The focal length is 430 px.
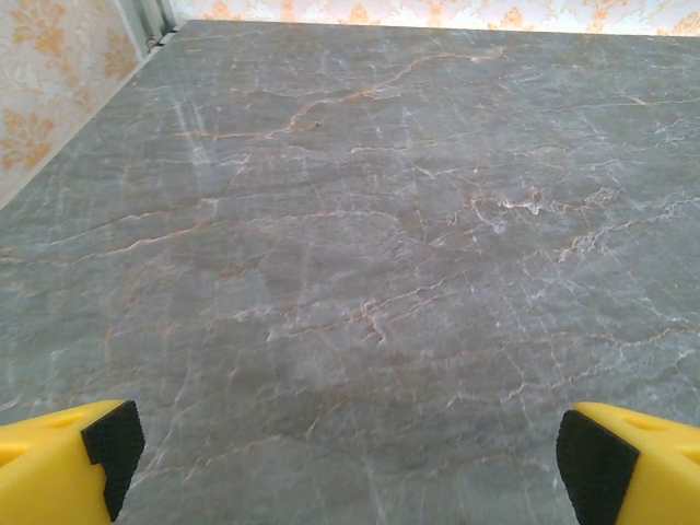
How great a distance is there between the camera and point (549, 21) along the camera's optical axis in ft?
1.239

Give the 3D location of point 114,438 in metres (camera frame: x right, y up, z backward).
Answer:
(-0.046, -0.035, -0.085)

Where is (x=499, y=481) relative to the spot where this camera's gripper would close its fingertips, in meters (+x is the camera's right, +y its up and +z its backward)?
(0.052, -0.040, -0.053)

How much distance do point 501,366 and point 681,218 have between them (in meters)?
0.135

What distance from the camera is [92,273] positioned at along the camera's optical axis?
21.5 centimetres

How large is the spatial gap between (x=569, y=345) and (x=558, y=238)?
0.060 m

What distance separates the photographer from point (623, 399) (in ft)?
0.530

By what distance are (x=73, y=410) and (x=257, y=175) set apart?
190 millimetres

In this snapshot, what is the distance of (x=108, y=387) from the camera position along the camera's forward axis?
0.176 m

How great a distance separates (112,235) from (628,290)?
10.16 inches

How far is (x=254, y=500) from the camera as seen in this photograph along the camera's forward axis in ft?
0.482

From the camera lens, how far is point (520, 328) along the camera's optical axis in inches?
7.20

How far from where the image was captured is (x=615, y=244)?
0.209 metres

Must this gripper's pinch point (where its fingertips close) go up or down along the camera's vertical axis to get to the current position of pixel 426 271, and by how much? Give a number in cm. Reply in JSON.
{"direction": "up", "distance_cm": 3.1}

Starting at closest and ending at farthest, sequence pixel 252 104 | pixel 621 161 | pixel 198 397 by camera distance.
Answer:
1. pixel 198 397
2. pixel 621 161
3. pixel 252 104

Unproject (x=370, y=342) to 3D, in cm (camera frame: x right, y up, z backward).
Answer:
(1.1, -3.4, -18.3)

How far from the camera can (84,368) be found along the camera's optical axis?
7.17 inches

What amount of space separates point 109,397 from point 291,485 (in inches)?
3.28

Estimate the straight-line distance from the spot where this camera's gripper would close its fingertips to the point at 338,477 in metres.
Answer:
0.070

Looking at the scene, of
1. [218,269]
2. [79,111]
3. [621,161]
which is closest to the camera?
[218,269]

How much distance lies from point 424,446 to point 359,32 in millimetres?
346

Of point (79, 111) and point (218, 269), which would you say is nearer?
point (218, 269)

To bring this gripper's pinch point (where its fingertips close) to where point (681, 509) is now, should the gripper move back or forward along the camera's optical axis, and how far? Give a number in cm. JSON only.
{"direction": "back", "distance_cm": 3.2}

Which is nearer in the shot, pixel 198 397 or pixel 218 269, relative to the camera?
pixel 198 397

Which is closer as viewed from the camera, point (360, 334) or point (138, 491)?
point (138, 491)

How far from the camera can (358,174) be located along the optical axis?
0.252 m

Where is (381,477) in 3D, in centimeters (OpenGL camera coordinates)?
(1.3, -7.5, -15.0)
